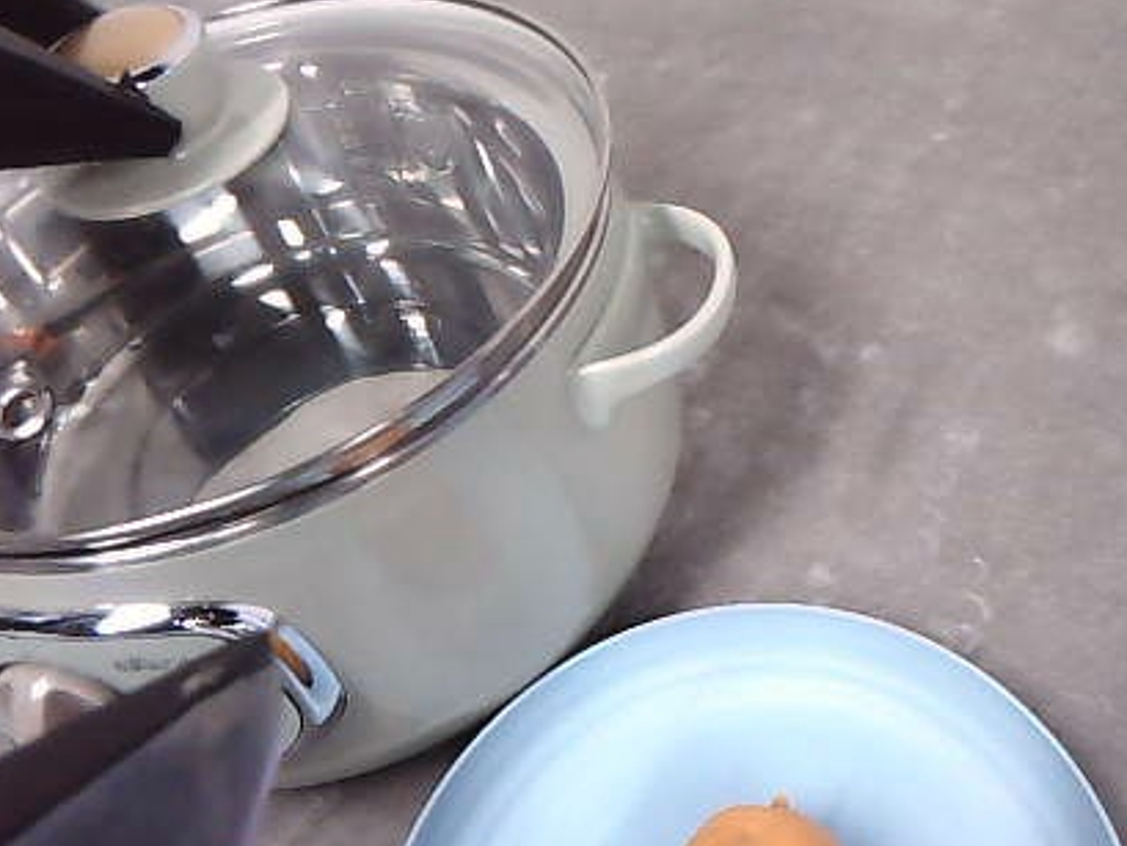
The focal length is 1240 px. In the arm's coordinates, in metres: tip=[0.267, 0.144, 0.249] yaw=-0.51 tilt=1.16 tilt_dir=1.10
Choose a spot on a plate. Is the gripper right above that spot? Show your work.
Plate: at (618, 817)
Spot straight below the gripper: below the image
Gap right in the image ≈ -0.049 m
Gap up in the image ≈ 0.101 m
Image right, in the arm's axes = (cos(yaw), sin(yaw)) = (cos(-0.51), sin(-0.51)) = (0.873, -0.488)
Image up, in the arm's axes = (-sin(yaw), cos(yaw)) = (0.488, 0.873)
Move = gap right * image right + gap up * image up = -0.049 * (0.873, -0.488) + 0.101 * (0.488, 0.873) = (0.007, 0.112) m
Goal = tip + move = (0.267, 0.144) + (0.007, 0.112) = (0.274, 0.256) m
Distance to move = sqrt(0.007^2 + 0.112^2) = 0.112 m
Lined up (within 0.02 m)? 0.112 >= 0.02, so no
